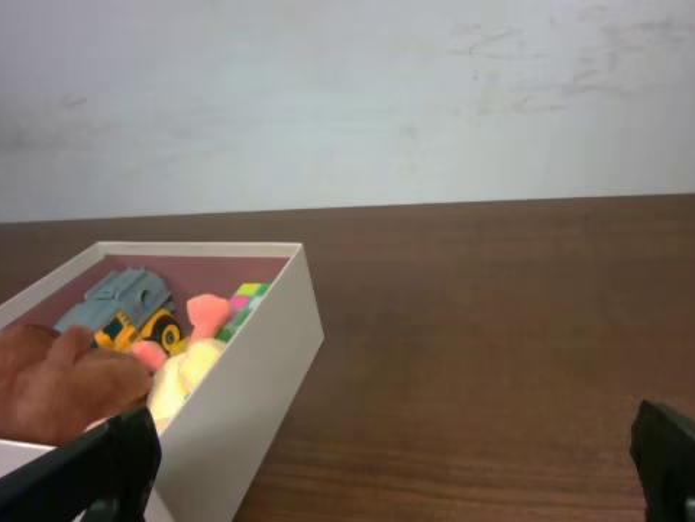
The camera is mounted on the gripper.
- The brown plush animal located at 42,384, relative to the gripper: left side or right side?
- left
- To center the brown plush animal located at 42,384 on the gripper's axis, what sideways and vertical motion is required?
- left by 0.201 meters, down by 0.109 meters
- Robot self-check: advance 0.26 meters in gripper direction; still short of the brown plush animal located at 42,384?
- no
